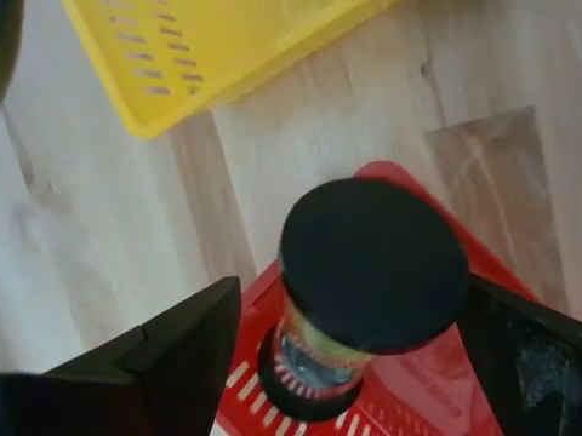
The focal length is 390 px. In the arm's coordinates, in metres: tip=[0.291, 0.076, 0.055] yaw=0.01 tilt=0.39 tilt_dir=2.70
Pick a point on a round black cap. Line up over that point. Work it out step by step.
Round black cap: pixel (376, 270)
Going straight down, the gripper lands at: (351, 290)
Offset right in the picture: about 0.011 m
Offset up in the picture: about 0.014 m
Picture right, in the arm's axes = (cos(yaw), sin(yaw)) = (cos(0.01), sin(0.01)) = (1.000, 0.010)
Picture up, in the arm's axes = (-sin(yaw), cos(yaw)) = (-0.010, 1.000)
Move = offset right * picture right + offset up * picture up = 0.011 * (1.000, 0.010) + 0.014 * (-0.010, 1.000) = (0.011, 0.014) m
Target = tip + move = (0.291, 0.076) + (0.011, 0.014) = (0.302, 0.090) m
Distance to move = sqrt(0.011^2 + 0.014^2) = 0.018 m
Lined up before moving (within 0.02 m)? 0.018 < 0.02, so yes
